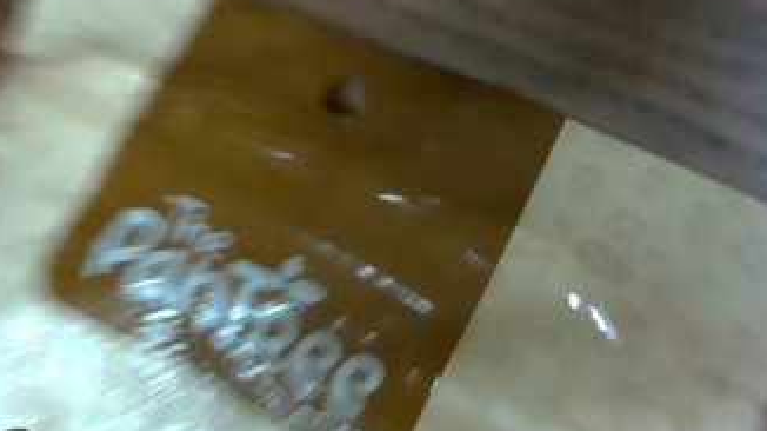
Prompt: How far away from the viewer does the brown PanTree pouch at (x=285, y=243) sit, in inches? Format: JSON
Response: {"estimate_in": 5.0}

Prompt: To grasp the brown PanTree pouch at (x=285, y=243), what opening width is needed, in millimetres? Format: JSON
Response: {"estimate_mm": 67}

